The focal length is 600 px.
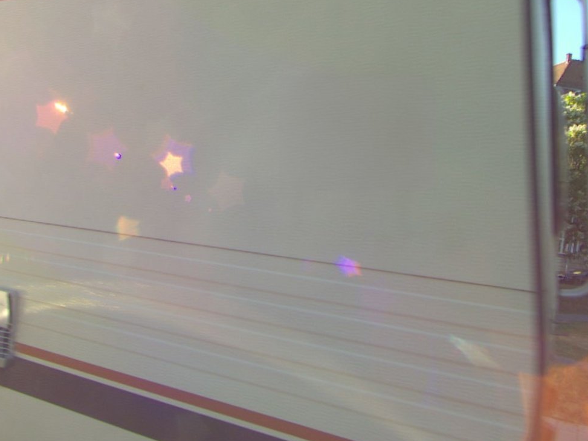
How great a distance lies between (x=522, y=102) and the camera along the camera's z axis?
3.96 ft

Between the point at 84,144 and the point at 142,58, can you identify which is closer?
the point at 142,58

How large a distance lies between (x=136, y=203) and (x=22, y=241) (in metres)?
0.53

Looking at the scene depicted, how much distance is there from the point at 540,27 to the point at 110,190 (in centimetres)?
113

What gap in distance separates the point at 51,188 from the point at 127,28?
53 centimetres

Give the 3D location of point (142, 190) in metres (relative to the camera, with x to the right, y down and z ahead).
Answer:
(-0.41, -0.08, 1.58)

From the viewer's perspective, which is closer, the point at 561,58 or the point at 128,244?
the point at 561,58

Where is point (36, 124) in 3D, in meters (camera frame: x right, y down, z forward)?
(-0.84, -0.30, 1.87)

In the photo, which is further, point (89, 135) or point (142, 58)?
point (89, 135)

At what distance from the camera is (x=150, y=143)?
5.58 ft

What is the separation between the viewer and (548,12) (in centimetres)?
132

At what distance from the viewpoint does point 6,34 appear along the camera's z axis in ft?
6.25

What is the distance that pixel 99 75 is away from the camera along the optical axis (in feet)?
5.77

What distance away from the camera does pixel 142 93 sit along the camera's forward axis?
5.20 ft

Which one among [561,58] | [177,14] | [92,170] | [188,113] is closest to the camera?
[561,58]

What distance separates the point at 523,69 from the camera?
3.81 feet

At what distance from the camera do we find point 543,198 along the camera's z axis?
43.8 inches

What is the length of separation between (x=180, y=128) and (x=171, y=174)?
0.19 meters

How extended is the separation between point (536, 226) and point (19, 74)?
1.62 metres

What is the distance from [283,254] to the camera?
1.51m

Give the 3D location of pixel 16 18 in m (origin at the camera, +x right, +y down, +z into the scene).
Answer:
(-0.92, -0.65, 1.91)

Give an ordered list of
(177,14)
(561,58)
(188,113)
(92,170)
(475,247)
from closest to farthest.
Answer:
(475,247)
(561,58)
(188,113)
(177,14)
(92,170)

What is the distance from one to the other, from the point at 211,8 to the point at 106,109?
0.47 m
